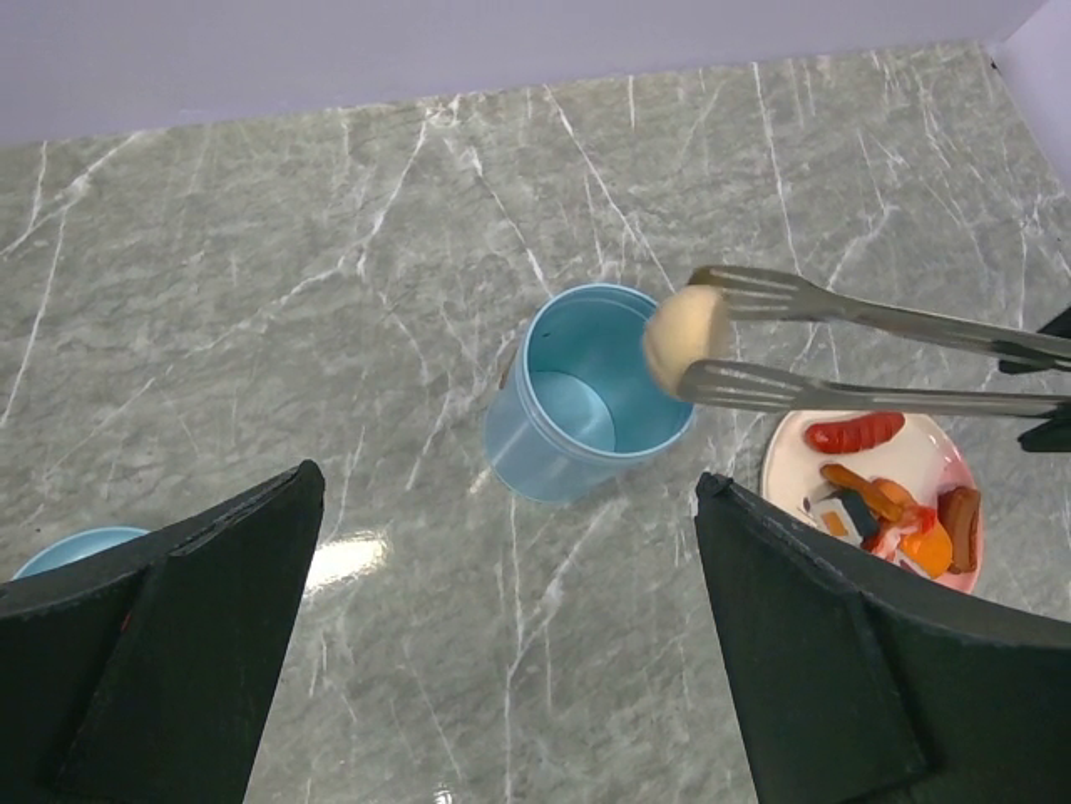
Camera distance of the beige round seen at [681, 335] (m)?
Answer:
0.300 m
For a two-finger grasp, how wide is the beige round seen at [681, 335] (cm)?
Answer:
4.6 cm
